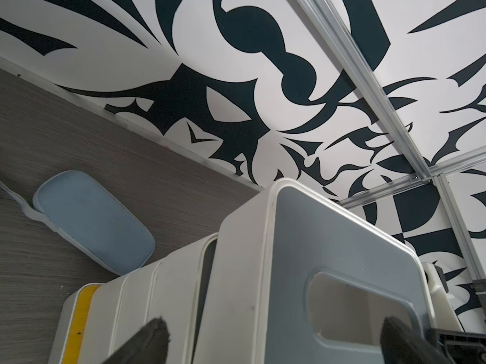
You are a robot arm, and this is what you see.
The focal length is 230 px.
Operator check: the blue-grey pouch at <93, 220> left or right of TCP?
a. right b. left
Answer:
b.
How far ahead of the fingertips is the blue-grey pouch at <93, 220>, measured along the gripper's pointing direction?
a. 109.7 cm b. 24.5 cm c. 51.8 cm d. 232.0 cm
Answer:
b.
